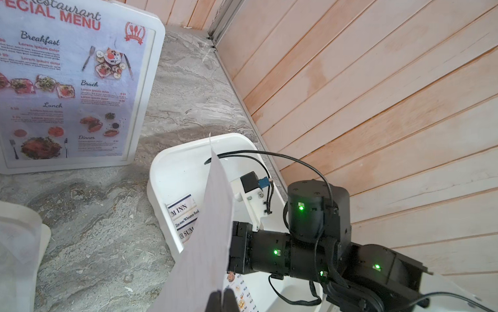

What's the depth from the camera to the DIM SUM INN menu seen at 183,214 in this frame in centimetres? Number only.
38.0
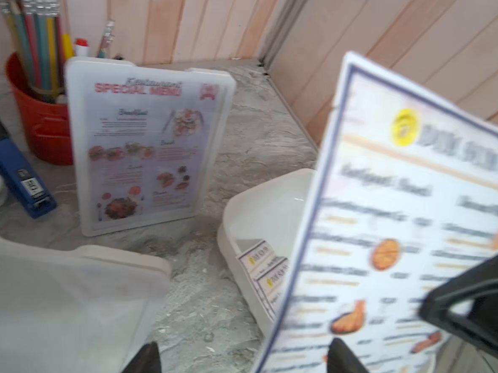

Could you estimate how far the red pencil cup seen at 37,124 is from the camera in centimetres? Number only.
33.2
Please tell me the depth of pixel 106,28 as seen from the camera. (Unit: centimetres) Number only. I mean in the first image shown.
20.7
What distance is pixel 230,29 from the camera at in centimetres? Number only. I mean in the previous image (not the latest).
67.7
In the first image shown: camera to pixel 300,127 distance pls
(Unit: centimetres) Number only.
62.3
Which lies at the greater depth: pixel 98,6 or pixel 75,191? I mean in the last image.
pixel 98,6
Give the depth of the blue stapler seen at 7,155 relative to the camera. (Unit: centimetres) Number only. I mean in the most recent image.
32.9
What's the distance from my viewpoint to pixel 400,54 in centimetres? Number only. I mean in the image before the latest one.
48.2
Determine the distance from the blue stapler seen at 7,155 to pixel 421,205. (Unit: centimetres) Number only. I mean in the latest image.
41.6
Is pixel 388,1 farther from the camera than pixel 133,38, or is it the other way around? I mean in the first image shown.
pixel 388,1
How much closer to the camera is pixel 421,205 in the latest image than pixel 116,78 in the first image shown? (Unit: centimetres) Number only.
12.8
